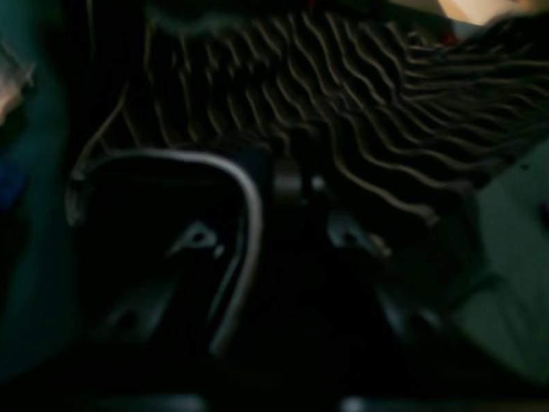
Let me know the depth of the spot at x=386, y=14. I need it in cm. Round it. That's 56 cm.
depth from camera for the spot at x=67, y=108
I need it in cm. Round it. 27 cm.
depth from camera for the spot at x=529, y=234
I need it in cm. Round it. Around 63 cm.
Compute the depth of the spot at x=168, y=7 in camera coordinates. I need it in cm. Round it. I'd say 36 cm.
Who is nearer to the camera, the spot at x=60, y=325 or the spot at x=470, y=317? I'd say the spot at x=60, y=325.
